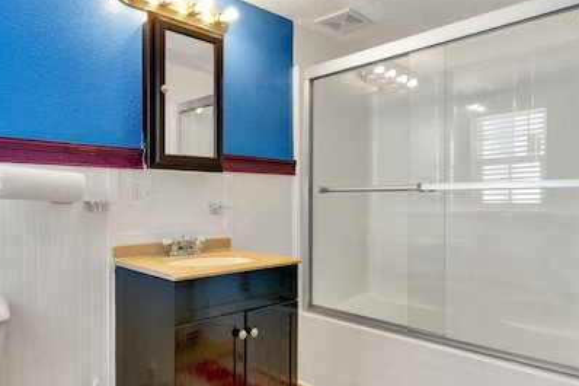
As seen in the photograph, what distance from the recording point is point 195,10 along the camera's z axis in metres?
2.01

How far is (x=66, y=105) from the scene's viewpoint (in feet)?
5.31

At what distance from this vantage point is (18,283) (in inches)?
57.6

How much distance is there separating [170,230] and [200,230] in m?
0.18

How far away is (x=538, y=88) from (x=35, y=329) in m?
2.81

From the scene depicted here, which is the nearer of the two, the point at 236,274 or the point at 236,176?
the point at 236,274

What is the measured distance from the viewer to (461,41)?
223 centimetres

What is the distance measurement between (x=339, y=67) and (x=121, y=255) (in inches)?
66.5

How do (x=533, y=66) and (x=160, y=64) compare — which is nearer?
(x=160, y=64)

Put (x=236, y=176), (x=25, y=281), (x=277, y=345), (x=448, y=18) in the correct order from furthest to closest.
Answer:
1. (x=448, y=18)
2. (x=236, y=176)
3. (x=277, y=345)
4. (x=25, y=281)

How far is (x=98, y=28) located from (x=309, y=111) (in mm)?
1400

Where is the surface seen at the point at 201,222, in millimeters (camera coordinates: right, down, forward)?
(-464, 151, 2134)

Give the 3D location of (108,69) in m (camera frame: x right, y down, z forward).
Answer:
(-0.79, -0.54, 1.76)

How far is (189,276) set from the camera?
4.78 feet

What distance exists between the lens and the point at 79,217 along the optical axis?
164 cm

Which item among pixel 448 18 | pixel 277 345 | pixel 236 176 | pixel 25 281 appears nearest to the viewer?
pixel 25 281

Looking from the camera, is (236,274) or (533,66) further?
(533,66)

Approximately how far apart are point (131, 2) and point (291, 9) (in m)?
1.02

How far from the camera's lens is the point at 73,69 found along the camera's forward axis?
165 centimetres

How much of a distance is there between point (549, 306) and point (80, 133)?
268 centimetres

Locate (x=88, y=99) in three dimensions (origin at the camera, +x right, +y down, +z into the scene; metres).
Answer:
(-0.85, -0.39, 1.69)

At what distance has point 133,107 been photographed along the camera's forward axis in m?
1.83

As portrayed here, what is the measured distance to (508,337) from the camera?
93.8 inches
